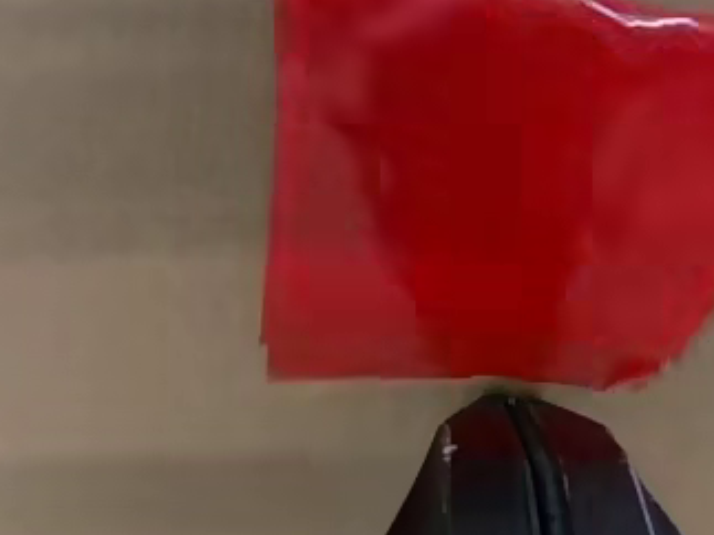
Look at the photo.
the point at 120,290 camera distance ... 83 mm
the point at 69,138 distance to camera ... 75 mm
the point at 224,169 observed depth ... 74 mm
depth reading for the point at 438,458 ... 70 mm
